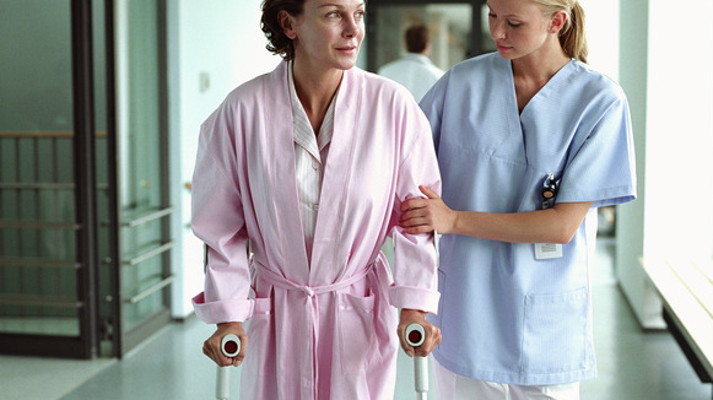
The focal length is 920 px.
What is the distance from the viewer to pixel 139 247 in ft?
15.1

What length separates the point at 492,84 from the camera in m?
2.03

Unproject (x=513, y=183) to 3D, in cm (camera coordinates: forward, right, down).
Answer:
(199, 34, -4)

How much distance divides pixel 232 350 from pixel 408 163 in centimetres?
51

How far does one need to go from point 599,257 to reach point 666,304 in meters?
3.41

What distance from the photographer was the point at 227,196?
184 cm

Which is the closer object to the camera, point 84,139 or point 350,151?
point 350,151

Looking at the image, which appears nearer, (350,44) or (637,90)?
(350,44)

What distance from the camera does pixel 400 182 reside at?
1.86 metres

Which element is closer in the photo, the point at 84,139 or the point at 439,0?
the point at 84,139

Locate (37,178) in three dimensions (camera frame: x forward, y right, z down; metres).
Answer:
(4.60, -1.58, -0.11)

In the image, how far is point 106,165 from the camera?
4.37 metres

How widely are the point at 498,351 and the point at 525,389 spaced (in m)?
0.11

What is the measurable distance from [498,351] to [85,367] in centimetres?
268

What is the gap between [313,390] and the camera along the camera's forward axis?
185 centimetres

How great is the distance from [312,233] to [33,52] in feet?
10.2

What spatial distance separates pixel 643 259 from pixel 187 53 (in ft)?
8.69

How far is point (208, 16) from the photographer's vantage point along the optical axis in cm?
509

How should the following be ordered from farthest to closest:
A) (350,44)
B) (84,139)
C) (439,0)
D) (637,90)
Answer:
(439,0) > (637,90) > (84,139) > (350,44)

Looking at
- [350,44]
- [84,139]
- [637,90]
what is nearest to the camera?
[350,44]

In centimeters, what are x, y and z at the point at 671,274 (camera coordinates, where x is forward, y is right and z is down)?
(438, 153, 36)

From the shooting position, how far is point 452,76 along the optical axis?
82.2 inches

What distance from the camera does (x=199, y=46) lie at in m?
5.04
